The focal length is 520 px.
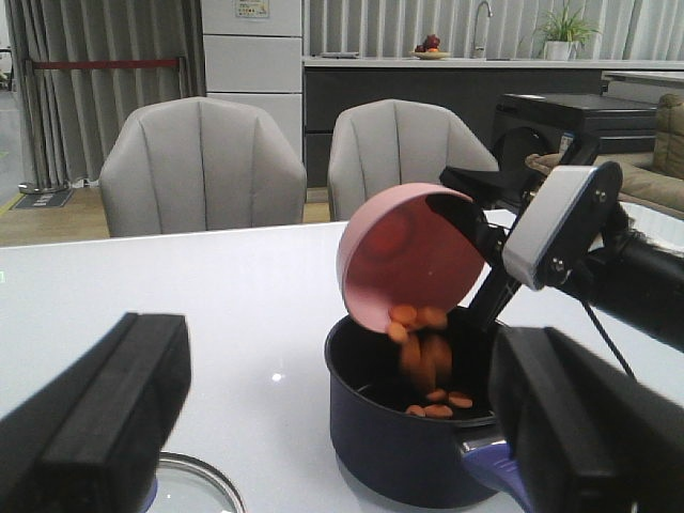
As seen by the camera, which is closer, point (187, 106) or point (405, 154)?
point (187, 106)

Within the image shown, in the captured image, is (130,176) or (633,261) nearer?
(633,261)

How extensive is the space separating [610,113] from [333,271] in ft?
5.384

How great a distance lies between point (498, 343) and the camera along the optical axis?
9.9 cm

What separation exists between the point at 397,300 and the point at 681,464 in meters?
0.400

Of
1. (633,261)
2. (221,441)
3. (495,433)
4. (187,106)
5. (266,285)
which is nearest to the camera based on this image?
(633,261)

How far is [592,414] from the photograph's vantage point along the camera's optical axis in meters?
0.075

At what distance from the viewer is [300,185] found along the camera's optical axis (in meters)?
1.295

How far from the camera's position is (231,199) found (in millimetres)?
1347

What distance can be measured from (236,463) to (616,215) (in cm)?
33.2

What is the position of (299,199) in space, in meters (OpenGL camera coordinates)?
(-0.108, 0.083, -1.305)

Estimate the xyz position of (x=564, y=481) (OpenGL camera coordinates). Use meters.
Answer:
(0.029, -0.033, -0.070)

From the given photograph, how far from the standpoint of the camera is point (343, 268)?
15.03 inches

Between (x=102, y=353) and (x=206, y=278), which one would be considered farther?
(x=206, y=278)

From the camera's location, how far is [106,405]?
0.217ft

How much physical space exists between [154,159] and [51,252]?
51.5 cm

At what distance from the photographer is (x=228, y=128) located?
1335 mm

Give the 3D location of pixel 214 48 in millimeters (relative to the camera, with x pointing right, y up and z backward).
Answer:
(-713, 1021, -2924)

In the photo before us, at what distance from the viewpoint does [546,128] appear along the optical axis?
212.3cm

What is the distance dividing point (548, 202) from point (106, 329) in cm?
50.9

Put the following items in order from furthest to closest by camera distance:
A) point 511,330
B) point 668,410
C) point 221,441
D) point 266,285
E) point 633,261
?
point 266,285 > point 221,441 > point 633,261 > point 511,330 > point 668,410

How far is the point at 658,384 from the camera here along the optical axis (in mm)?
514

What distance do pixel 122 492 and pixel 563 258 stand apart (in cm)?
27.1
